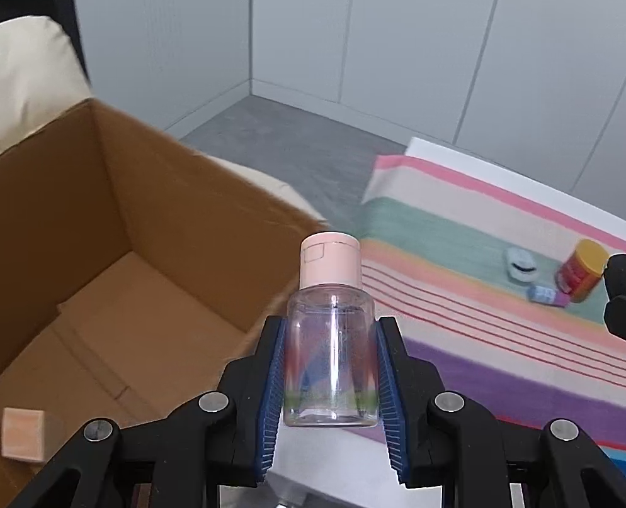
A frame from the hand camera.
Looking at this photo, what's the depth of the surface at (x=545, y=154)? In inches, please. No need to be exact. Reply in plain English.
Estimated at 44 inches.
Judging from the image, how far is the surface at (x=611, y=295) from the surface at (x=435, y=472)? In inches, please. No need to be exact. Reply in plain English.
Around 6 inches.
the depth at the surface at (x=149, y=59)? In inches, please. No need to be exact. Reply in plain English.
The surface at (x=149, y=59) sits about 40 inches away.
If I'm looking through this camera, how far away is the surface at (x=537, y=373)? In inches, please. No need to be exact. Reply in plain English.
14 inches.
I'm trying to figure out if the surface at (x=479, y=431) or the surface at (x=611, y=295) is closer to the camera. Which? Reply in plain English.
The surface at (x=479, y=431), I think.
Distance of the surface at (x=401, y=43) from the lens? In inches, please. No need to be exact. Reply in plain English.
That's 44 inches.
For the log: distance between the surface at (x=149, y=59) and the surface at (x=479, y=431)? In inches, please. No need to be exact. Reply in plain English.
Somewhere around 50 inches.
